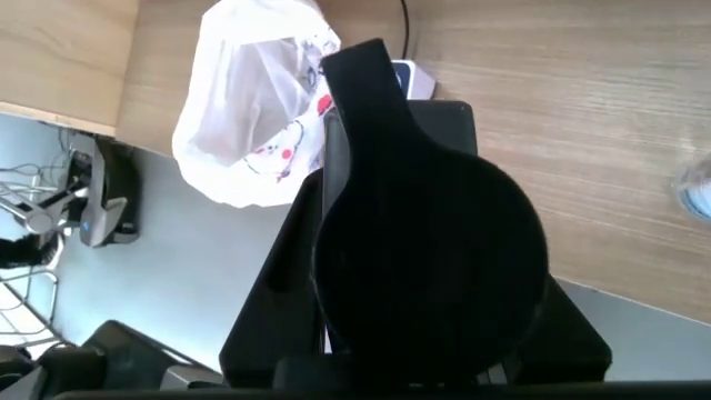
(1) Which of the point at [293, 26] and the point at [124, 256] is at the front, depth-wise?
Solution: Comparing the point at [293, 26] and the point at [124, 256], the smaller distance from the camera belongs to the point at [293, 26].
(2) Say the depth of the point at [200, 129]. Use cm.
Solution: The depth of the point at [200, 129] is 58.4 centimetres.
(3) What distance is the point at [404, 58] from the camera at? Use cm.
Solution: In this image, the depth of the point at [404, 58] is roughly 47.5 centimetres.
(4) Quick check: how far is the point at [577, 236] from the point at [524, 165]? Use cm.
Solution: The point at [577, 236] and the point at [524, 165] sit about 8.8 centimetres from each other.
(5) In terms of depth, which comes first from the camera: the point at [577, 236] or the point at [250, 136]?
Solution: Of the point at [577, 236] and the point at [250, 136], the shallower in depth is the point at [577, 236].
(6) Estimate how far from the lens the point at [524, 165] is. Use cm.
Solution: The point at [524, 165] has a depth from the camera of 38.9 centimetres.
